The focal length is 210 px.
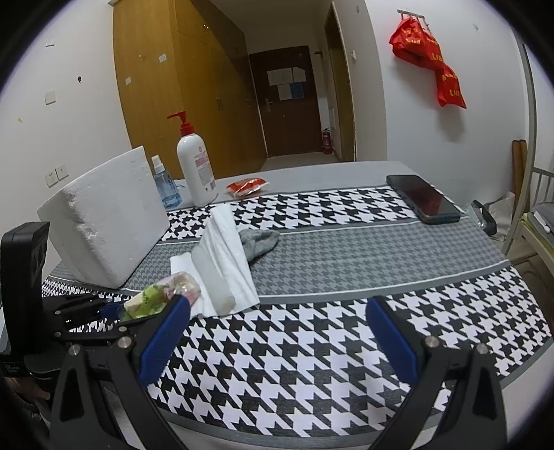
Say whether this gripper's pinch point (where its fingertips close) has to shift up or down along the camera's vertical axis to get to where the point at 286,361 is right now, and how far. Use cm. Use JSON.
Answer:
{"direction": "down", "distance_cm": 5.8}

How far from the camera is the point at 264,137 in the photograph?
359.7 centimetres

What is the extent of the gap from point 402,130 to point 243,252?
130.0cm

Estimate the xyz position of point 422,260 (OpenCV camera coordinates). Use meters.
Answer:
(0.159, 0.028, 0.192)

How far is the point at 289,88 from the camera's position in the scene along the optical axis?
3021 mm

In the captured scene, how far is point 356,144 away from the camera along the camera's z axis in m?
1.82

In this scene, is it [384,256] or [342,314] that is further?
[384,256]

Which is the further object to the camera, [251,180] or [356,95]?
[356,95]

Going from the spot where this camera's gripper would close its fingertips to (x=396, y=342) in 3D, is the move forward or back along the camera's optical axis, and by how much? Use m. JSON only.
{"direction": "back", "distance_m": 0.058}

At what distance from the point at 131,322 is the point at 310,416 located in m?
0.15

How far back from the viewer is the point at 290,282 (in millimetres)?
207

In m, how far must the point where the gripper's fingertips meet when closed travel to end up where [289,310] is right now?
0.06

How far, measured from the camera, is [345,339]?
0.14 m

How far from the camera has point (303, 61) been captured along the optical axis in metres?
2.69

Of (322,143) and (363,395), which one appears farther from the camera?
(322,143)

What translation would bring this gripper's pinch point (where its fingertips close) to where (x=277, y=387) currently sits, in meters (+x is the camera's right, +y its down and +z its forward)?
(-0.001, 0.071, -0.007)

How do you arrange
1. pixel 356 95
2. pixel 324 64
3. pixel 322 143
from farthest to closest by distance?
pixel 322 143 → pixel 324 64 → pixel 356 95

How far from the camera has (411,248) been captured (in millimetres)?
211

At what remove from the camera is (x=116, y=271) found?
0.23 m

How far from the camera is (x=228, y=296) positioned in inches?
7.22

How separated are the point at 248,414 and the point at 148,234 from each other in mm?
301

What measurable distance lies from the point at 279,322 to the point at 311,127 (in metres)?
3.84

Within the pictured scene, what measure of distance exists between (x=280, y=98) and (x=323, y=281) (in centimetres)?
382.1

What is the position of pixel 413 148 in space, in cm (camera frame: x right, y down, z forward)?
(85.6, -54.9, 105.1)

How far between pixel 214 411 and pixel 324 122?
393.9cm

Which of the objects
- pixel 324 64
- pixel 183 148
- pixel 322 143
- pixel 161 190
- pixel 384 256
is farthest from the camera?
pixel 322 143

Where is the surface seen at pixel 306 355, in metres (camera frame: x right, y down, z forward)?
(0.022, 0.090, 0.141)
